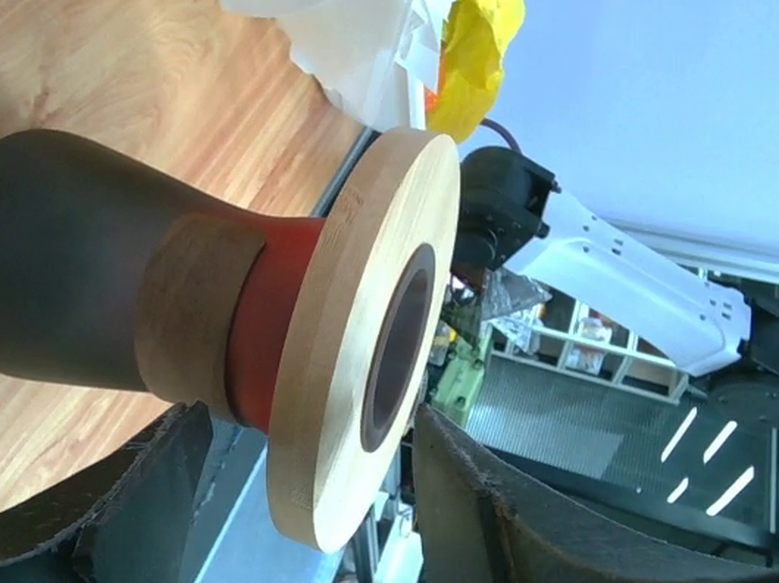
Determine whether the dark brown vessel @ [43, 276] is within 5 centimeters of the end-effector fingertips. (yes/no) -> No.
